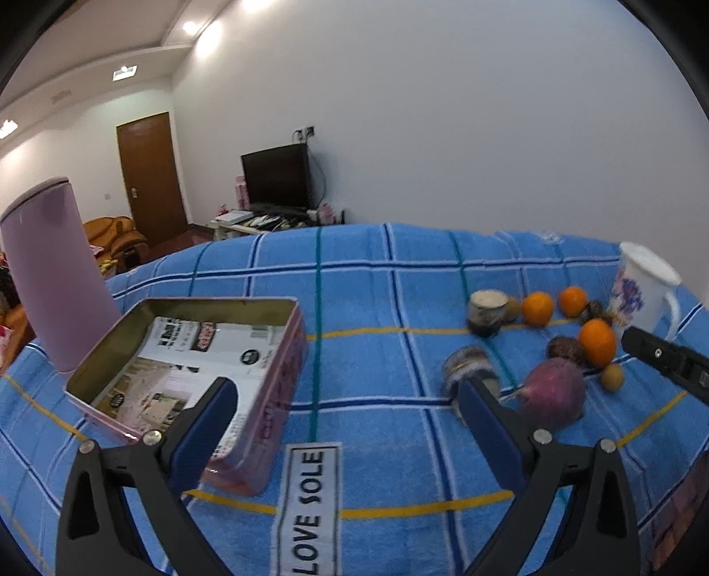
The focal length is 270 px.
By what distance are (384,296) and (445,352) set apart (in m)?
0.089

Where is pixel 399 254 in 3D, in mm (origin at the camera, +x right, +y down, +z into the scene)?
(57, -53, 290)

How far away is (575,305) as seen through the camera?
228 millimetres

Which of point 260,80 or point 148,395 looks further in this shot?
point 260,80

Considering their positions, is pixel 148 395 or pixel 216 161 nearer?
pixel 148 395

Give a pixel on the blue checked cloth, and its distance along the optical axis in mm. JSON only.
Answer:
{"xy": [364, 283], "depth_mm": 283}

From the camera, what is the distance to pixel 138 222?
10.059ft

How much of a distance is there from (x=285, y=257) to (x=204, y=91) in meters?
3.344

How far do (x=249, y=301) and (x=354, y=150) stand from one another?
1460 millimetres

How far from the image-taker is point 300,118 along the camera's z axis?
4.960 feet

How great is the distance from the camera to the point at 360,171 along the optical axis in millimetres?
1441

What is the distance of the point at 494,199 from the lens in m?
1.027

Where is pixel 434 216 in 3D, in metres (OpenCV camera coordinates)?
(0.446, -0.442, 1.281)

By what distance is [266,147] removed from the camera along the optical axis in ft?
6.115

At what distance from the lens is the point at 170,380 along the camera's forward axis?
20.7 centimetres

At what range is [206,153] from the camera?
8.401 feet

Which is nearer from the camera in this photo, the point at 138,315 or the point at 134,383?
the point at 134,383

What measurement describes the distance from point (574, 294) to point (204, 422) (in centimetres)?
35.0
